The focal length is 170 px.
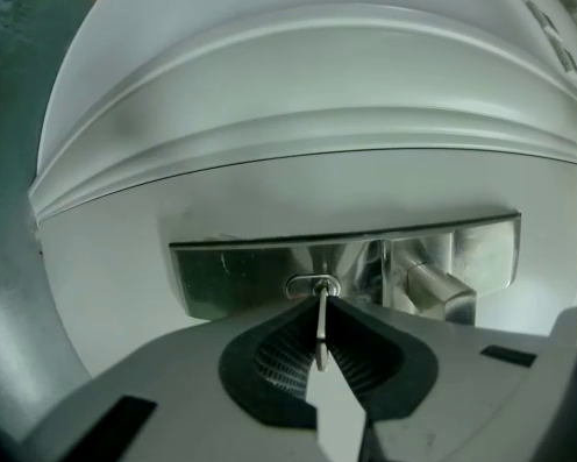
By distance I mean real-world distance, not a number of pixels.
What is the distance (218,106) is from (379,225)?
145mm

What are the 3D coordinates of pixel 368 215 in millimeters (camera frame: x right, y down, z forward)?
(54, -10, 111)

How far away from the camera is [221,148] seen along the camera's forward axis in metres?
0.122

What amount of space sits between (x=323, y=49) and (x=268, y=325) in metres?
0.162

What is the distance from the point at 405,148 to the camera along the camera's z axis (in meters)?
0.097

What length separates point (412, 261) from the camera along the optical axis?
0.097 metres

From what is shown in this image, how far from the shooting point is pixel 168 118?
4.63 inches

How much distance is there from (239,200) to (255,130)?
5.1 cm

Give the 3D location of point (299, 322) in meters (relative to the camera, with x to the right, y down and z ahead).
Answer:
(0.005, 0.048, 0.087)

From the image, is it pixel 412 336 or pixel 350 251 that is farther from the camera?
pixel 350 251

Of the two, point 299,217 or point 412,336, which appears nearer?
point 412,336

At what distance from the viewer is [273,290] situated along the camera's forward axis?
0.401 ft

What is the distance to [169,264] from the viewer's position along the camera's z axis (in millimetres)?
152

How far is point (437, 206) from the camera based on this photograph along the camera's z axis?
0.099 m

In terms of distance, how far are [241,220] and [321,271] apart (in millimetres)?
68

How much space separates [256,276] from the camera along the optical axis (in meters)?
0.123

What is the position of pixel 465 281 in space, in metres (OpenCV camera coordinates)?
(0.132, 0.043, 0.093)

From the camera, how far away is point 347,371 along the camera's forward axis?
0.088 m

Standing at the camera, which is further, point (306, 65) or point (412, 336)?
point (306, 65)

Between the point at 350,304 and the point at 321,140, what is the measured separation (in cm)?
10.5

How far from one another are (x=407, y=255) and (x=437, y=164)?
72 millimetres
